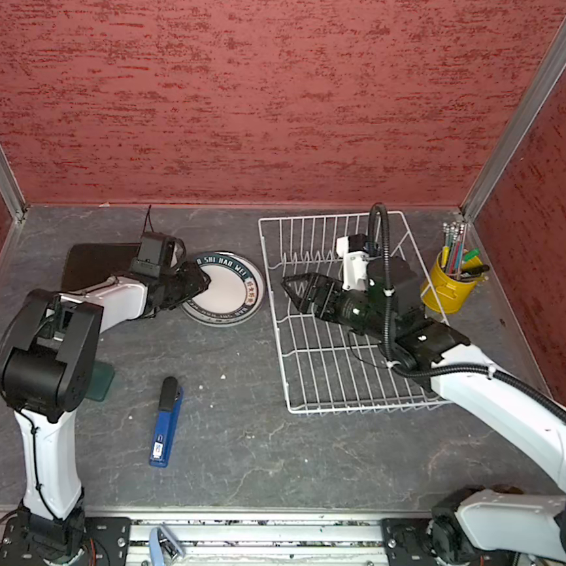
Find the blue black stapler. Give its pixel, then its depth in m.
(172, 393), 0.872 m
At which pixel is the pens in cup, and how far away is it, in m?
(457, 262), 0.993 m
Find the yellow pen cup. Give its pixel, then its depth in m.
(448, 295), 0.987 m
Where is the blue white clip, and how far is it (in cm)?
(164, 546), 73.3 cm
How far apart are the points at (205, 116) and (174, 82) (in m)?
0.103
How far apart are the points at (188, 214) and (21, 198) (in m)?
0.452
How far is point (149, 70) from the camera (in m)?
0.979
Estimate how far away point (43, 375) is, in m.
0.530
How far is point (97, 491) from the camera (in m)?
0.805
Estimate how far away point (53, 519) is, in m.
0.636
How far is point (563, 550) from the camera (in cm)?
48.9
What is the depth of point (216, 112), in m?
1.053
